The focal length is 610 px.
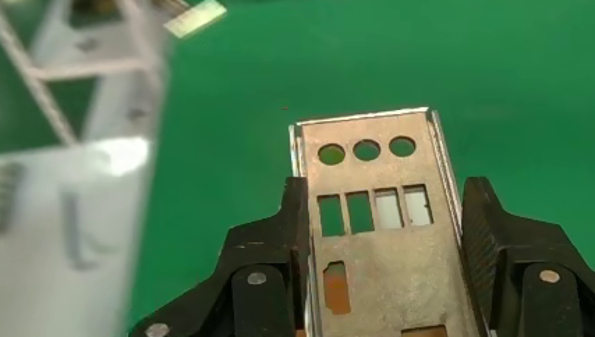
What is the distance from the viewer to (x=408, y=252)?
0.161m

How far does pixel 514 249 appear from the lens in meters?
0.126

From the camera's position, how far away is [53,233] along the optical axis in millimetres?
592

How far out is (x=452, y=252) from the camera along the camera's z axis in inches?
6.28

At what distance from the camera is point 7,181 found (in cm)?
65.0

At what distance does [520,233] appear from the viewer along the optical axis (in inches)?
5.24

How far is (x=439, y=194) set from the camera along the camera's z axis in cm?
17.2

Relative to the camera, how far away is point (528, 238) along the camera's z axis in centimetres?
13.0

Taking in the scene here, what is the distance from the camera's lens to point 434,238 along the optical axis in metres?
0.163
